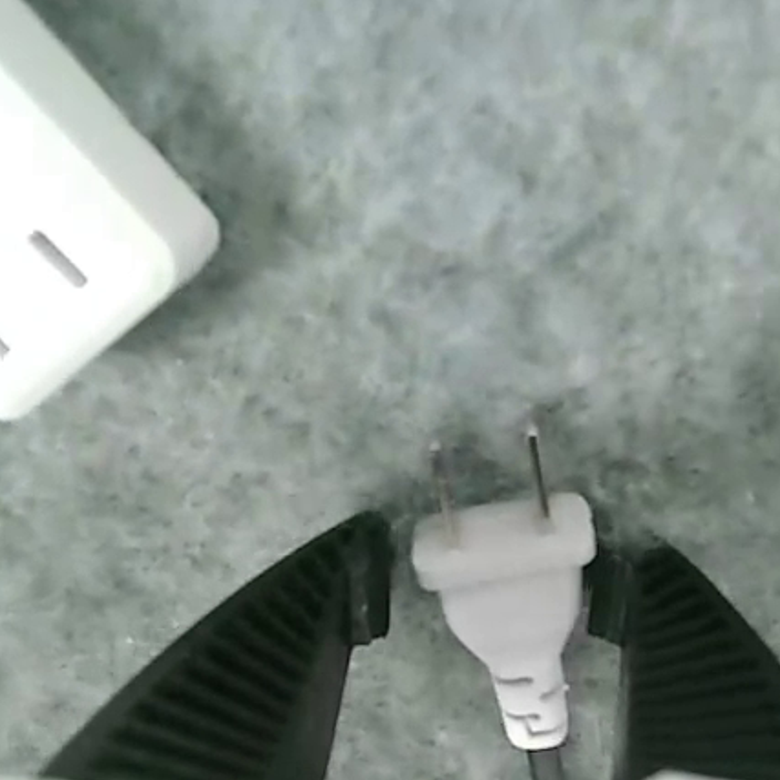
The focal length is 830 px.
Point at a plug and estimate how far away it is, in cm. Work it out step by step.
Pixel: (503, 563)
Edges: (416, 571), (580, 596)
Apparent size = √((580 - 416)² + (596 - 571)²) = 166 px
Physical size ≈ 2.4 cm
Depth = focal length · physical size / apparent size = 830 · 2.4 / 166 = 12.0 cm
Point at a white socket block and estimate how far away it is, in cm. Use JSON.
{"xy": [6, 209], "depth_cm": 8.9}
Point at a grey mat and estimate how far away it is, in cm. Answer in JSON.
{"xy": [769, 247], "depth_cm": 10.4}
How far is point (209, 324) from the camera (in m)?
0.110
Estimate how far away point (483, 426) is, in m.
0.115
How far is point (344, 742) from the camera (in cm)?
13.9
